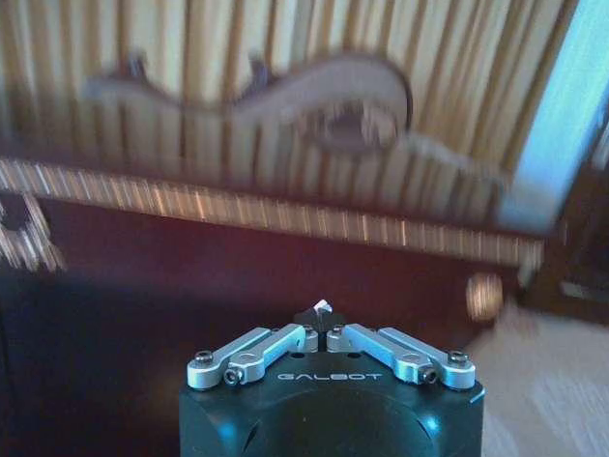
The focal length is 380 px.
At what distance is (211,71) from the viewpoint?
2328 mm

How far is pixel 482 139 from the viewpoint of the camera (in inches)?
99.93

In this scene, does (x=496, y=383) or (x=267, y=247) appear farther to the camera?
(x=496, y=383)

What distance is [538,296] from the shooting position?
188.9cm

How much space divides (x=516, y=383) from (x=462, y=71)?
186.7cm

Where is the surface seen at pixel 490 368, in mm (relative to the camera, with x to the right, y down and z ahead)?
(724, 546, 1468)

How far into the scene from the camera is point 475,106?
94.90 inches

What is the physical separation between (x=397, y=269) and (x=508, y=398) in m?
1.222

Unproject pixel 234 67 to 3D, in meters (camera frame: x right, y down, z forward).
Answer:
(-0.431, -0.995, 2.323)

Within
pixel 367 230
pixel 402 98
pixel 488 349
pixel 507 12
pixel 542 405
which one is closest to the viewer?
pixel 367 230

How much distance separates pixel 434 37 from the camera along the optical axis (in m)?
2.295

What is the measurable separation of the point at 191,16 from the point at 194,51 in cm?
18.7

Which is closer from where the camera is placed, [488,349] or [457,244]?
[457,244]

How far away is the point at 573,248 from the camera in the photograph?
176.7 centimetres

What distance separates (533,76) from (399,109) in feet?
3.823

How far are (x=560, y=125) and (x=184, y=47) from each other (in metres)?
2.098

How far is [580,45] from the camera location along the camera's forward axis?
183.7cm

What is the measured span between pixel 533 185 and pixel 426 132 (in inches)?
29.67

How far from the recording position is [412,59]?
2.347 metres

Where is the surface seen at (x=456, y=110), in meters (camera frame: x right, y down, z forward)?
(0.984, -0.764, 2.458)

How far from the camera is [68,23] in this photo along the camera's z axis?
2.203m

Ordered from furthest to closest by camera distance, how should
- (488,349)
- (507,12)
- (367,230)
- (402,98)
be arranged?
(507,12) → (402,98) → (488,349) → (367,230)

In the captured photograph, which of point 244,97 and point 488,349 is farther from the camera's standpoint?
point 244,97
